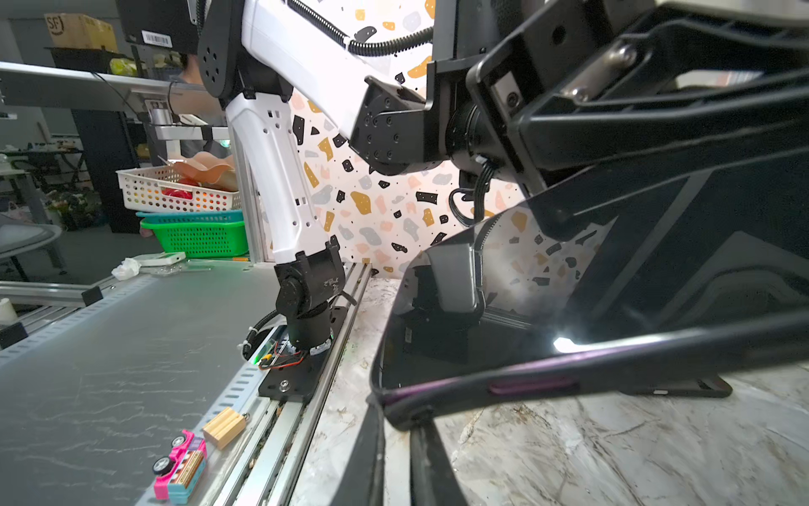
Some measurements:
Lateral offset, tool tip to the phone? 5.2 centimetres to the right
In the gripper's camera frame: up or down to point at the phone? up
